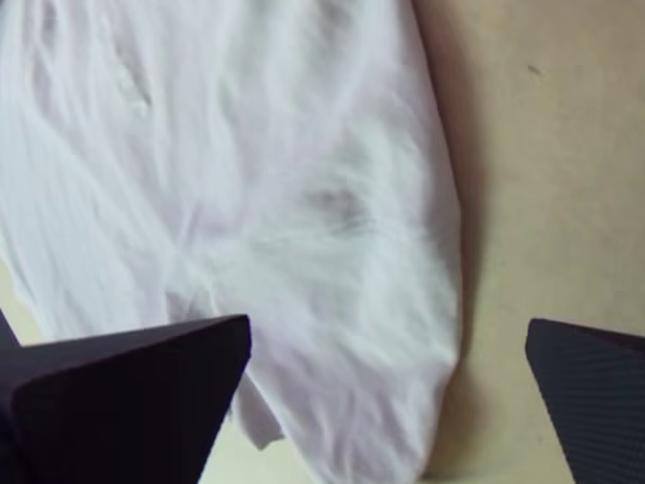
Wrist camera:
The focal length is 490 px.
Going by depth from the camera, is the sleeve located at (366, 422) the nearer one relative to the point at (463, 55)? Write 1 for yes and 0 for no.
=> 0
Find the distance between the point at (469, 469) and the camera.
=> Approx. 20.5cm.
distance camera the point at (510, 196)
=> Approx. 13.5cm.
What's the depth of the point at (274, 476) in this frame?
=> Approx. 33.0cm.
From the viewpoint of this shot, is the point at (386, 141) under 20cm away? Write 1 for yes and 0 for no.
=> 1
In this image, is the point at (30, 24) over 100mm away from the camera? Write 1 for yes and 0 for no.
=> 1
